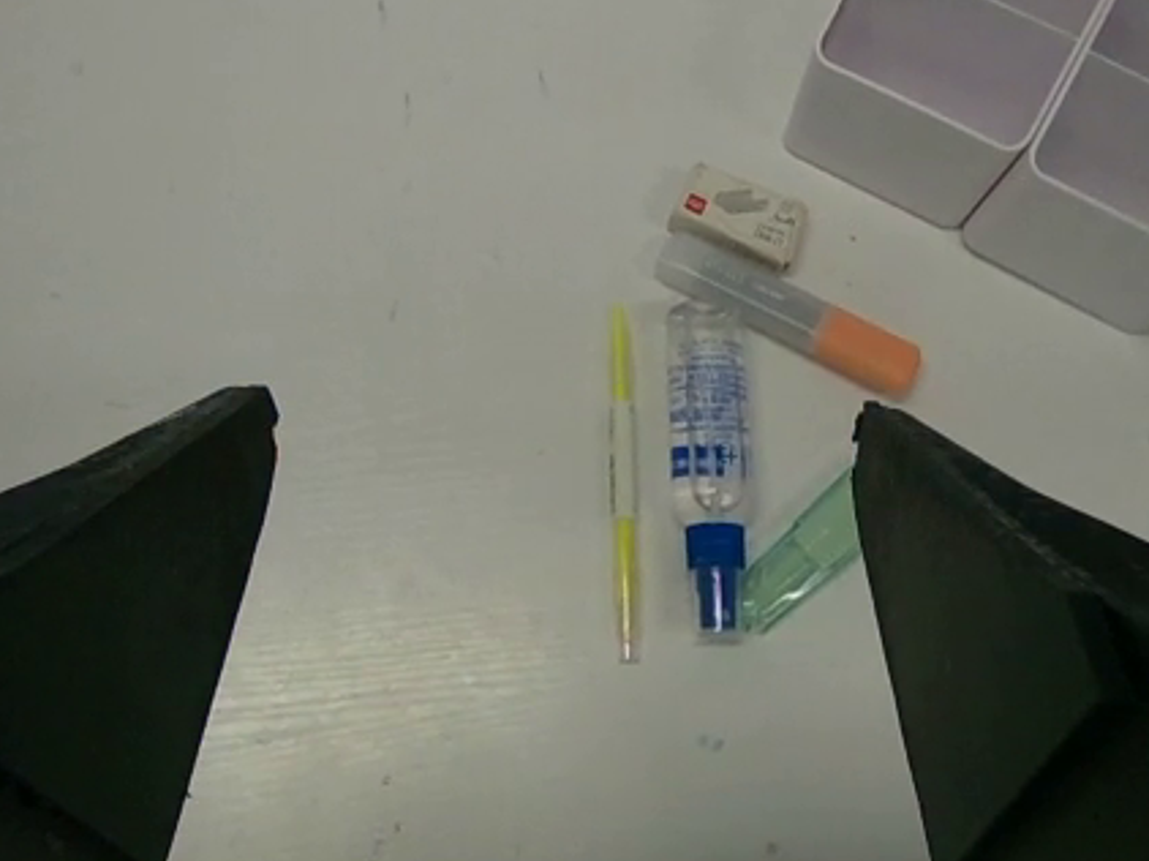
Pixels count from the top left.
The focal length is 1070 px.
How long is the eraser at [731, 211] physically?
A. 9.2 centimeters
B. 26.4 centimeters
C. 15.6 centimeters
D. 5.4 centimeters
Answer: D. 5.4 centimeters
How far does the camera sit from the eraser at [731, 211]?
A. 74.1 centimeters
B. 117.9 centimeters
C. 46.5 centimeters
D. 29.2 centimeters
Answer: C. 46.5 centimeters
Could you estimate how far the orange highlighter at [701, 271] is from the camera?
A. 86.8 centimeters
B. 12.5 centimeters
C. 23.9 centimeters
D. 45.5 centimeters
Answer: D. 45.5 centimeters
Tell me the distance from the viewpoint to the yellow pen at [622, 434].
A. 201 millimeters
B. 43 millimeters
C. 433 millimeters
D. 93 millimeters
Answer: C. 433 millimeters
